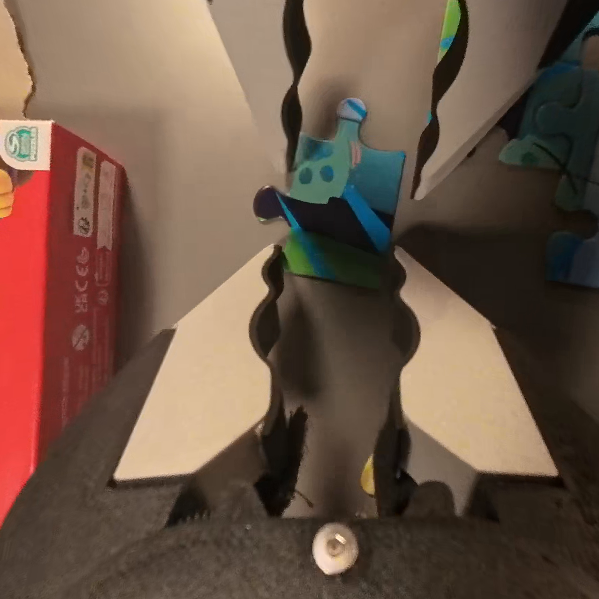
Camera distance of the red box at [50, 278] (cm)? 12.5cm.
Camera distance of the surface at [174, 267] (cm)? 15.9cm.
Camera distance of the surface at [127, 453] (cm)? 7.0cm.
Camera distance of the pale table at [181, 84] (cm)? 16.0cm.
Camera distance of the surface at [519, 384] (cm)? 7.5cm.
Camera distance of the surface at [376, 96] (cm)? 15.2cm.
